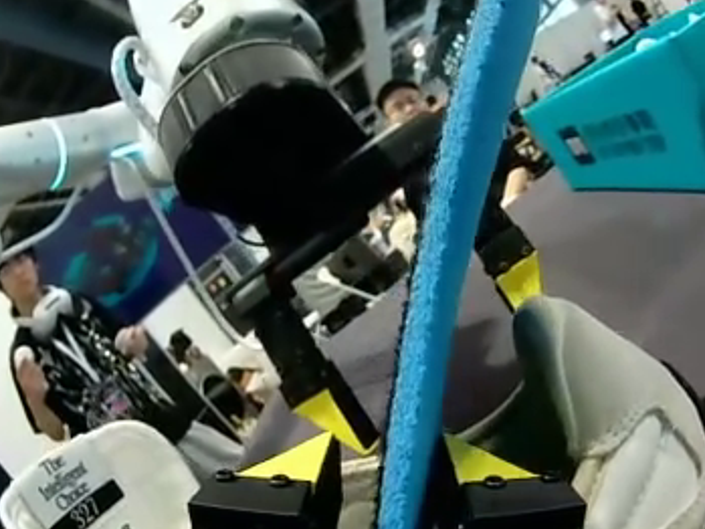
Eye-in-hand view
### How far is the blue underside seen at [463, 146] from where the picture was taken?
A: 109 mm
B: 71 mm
B: 71 mm

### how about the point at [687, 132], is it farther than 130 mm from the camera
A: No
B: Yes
B: Yes

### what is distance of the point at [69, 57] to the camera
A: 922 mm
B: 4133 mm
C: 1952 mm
B: 4133 mm

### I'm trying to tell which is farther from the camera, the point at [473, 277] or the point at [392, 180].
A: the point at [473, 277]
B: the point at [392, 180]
A: the point at [473, 277]

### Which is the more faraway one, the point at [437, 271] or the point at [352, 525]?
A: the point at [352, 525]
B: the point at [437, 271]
A: the point at [352, 525]

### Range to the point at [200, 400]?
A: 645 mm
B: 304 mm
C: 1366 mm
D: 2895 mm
D: 2895 mm

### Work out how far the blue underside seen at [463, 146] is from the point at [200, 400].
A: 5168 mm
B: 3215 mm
B: 3215 mm

